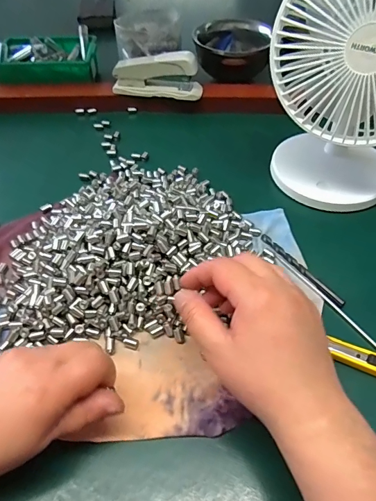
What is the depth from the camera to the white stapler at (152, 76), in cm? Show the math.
Edges: (112, 87), (202, 87)
True span parallel to the image plane: about 12.6 cm
Apparent span = 202 - 112 = 90 px
Focal length: about 390 px
Distance = focal length * true span / apparent span = 390 * 12.6 / 90 = 54.6 cm
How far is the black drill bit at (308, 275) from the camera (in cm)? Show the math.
Edges: (261, 236), (342, 307)
True span parallel to the image plane: about 10.3 cm
Apparent span = sqrt((342 - 261)^2 + (307 - 236)^2) = 108 px
Distance = focal length * true span / apparent span = 390 * 10.3 / 108 = 37.2 cm
